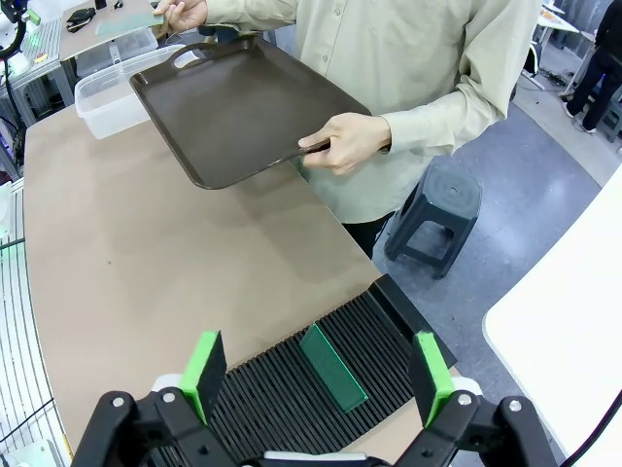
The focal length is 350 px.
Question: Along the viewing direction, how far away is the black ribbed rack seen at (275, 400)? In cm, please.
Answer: 44.8 centimeters

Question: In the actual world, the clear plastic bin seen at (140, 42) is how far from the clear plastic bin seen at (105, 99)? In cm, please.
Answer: 138.9 centimeters

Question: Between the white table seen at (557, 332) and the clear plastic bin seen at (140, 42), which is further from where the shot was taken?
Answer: the clear plastic bin

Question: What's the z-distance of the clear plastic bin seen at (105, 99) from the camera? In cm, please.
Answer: 79.5 centimeters

